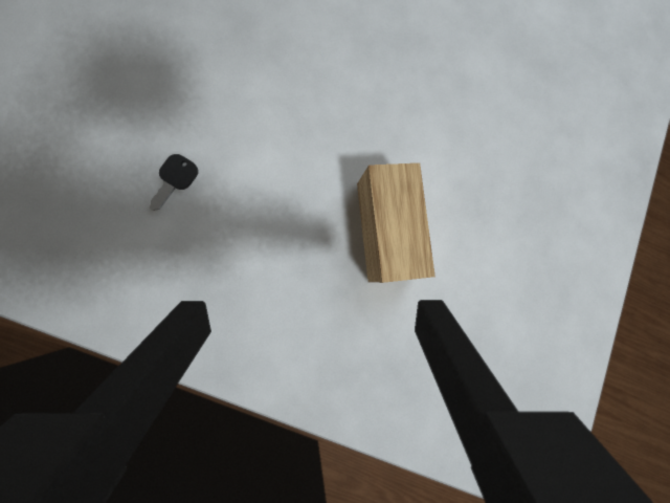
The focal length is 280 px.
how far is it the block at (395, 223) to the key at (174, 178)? ~6.1 inches.
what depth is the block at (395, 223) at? ~7.0 inches.
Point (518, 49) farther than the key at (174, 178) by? ~2.2 inches.
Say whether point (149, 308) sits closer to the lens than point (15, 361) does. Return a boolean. True
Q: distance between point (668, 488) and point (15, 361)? ~90.5 inches.
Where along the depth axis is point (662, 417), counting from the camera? ~42.6 inches.
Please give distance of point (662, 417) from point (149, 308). ~69.9 inches.
